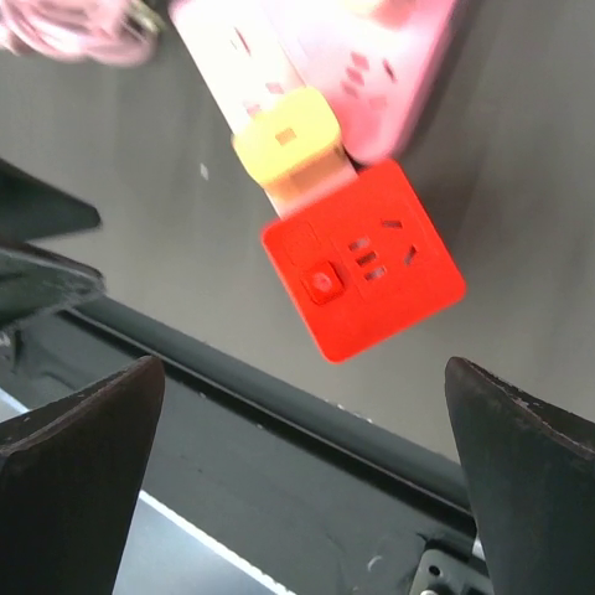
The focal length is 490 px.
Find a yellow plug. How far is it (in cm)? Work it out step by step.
Location: (291, 135)
Endpoints: (239, 159), (332, 112)
Size in pixels = √((332 - 239)² + (159 - 112)²) = 104 px
Actual size ≈ 4.3 cm
Distance from the camera = focal length · actual size / size in pixels = 490 · 4.3 / 104 = 20.3 cm
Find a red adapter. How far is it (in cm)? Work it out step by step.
Location: (366, 267)
Endpoints: (294, 300), (431, 224)
Size in pixels = √((431 - 294)² + (300 - 224)²) = 157 px
Actual size ≈ 5.8 cm
Distance from the camera = focal length · actual size / size in pixels = 490 · 5.8 / 157 = 18.1 cm
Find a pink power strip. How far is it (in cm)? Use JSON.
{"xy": [368, 52], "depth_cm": 21.4}
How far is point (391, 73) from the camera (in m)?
0.213
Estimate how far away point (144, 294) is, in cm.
37.1
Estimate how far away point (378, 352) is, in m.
0.280
